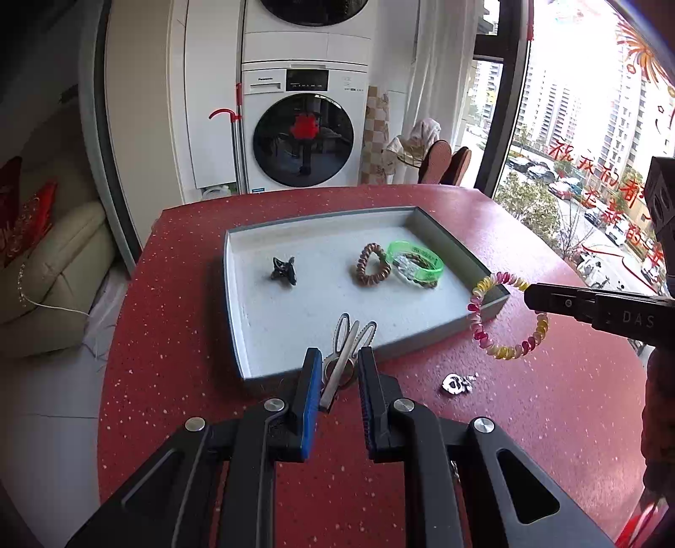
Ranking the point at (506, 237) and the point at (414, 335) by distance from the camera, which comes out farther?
the point at (506, 237)
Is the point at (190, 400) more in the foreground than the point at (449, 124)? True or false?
true
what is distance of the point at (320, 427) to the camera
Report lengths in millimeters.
about 185 millimetres
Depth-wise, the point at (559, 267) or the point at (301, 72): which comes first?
the point at (559, 267)
